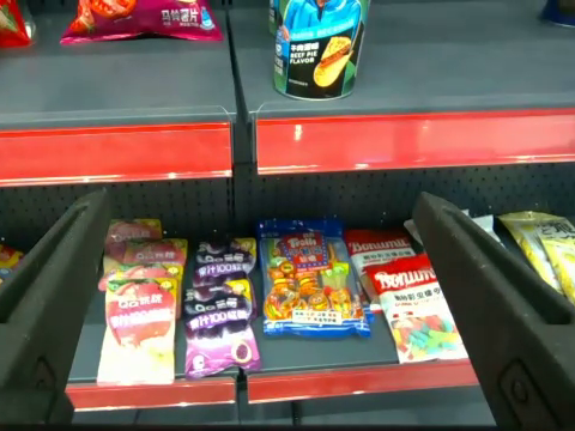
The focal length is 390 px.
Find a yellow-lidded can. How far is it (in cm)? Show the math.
Position in the image: (319, 54)
Edge pixels: (274, 49), (359, 49)
Size in the image = 359 - 274 = 85 px
Real size: about 6.2 cm
Depth = focal length * real size / size in the image = 390 * 6.2 / 85 = 28.4 cm
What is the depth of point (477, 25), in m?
0.446
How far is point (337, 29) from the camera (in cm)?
26.7
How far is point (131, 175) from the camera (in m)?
0.287
